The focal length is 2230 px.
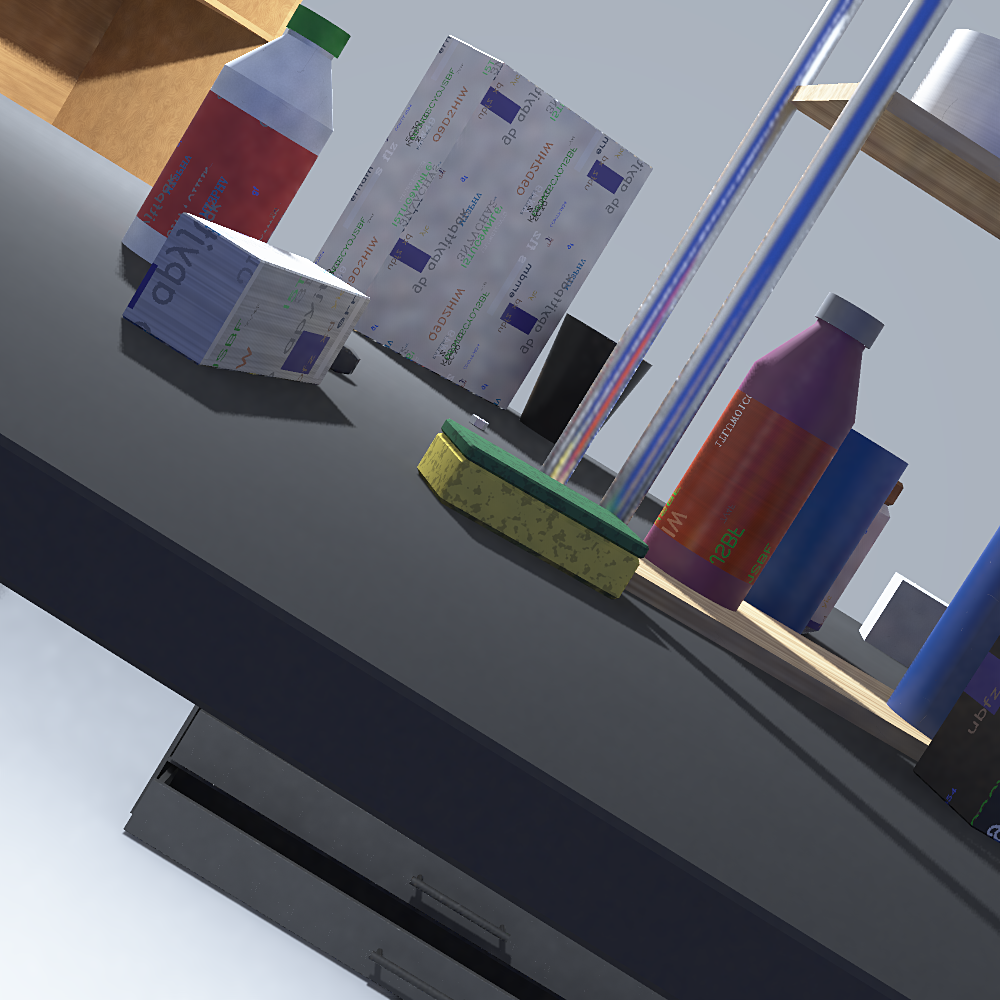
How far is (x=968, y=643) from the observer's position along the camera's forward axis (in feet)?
3.327

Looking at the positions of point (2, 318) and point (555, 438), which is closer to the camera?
point (2, 318)

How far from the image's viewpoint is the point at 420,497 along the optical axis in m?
0.847

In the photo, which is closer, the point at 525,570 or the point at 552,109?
the point at 525,570

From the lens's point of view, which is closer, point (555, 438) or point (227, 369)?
point (227, 369)

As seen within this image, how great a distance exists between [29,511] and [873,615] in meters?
1.070

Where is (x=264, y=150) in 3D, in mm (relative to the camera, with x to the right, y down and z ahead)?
(-115, -171, 1091)

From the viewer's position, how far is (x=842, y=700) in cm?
97.2

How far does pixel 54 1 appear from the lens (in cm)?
260.9

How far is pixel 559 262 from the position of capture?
5.052 feet

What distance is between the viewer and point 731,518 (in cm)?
102.3

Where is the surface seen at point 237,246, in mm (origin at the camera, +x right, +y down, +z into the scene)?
(-98, -95, 831)

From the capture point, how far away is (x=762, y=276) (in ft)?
3.049

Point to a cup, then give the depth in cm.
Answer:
(570, 378), 153.5 cm

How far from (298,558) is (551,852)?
0.387 feet

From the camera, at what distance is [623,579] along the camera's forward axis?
2.914 ft

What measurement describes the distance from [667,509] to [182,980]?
1.491 meters

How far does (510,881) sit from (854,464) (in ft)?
2.168
